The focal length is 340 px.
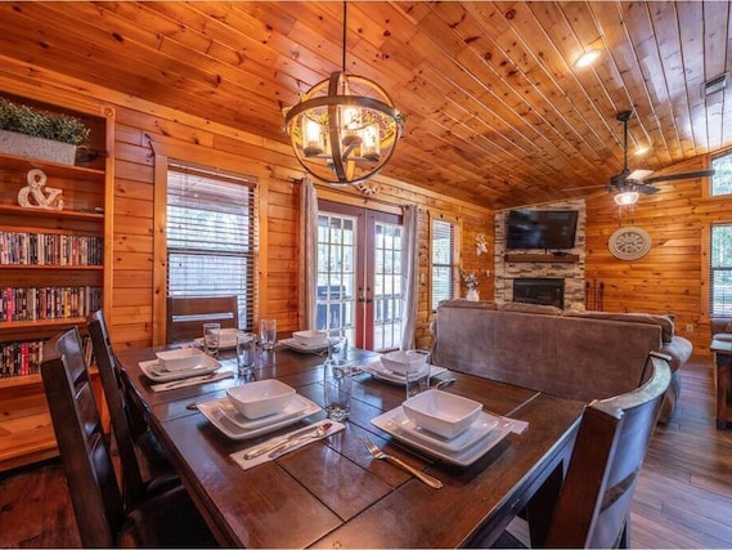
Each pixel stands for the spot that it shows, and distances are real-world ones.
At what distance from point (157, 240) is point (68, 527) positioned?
6.14ft

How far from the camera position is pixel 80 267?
2.20 meters

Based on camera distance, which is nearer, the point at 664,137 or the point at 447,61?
the point at 447,61

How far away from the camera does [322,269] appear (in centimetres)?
391

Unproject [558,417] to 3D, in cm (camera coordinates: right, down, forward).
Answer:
(64, 48, 116)

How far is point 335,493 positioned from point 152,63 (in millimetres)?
2850

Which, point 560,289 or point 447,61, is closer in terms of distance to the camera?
point 447,61

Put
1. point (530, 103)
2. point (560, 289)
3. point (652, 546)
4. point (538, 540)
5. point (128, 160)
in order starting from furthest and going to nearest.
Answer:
point (560, 289)
point (530, 103)
point (128, 160)
point (652, 546)
point (538, 540)

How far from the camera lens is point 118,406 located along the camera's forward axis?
1.28m

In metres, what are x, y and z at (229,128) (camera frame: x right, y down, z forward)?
(-1.27, -1.36, 3.08)

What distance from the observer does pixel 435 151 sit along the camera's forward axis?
13.3 ft

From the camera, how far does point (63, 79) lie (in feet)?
7.40

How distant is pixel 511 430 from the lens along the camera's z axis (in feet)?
3.33

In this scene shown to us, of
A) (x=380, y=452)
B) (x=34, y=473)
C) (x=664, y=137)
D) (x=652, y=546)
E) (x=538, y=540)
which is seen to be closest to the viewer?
(x=380, y=452)

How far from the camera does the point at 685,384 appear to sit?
4.10 meters

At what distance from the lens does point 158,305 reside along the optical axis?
2.66 meters

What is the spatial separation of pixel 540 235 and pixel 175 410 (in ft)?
23.1

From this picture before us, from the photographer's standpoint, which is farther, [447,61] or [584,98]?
[584,98]

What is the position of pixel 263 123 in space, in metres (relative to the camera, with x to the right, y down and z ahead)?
(-0.96, -1.40, 3.08)

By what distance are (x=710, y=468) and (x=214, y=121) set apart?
4.55 m

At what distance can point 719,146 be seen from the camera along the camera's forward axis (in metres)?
5.41

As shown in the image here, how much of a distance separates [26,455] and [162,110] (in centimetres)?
264

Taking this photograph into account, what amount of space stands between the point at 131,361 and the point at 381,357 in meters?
1.30
